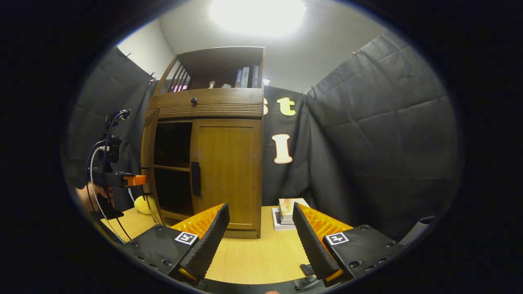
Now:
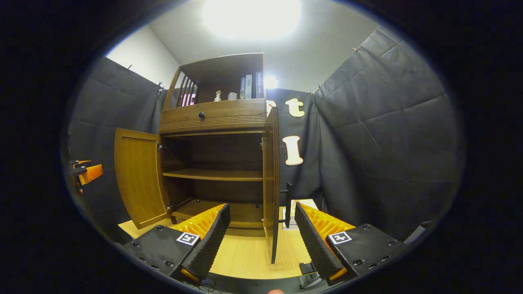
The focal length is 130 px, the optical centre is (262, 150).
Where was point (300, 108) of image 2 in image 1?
[291, 107]
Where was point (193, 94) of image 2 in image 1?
[185, 86]
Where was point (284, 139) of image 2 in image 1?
[274, 137]
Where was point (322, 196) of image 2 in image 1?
[311, 196]
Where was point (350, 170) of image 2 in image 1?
[341, 170]
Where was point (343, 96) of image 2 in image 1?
[337, 96]
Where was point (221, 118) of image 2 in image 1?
[214, 105]
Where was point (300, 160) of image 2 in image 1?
[290, 158]
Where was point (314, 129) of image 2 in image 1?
[304, 129]
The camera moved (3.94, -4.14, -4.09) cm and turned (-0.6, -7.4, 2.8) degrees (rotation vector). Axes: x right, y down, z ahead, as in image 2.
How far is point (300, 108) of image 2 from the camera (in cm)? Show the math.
Match in image 1: (291, 107)
Lens distortion: too large to triangulate
Depth ≈ 129.4 cm
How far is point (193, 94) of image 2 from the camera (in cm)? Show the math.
Match in image 1: (185, 86)
Lens distortion: too large to triangulate
Depth ≈ 85.4 cm
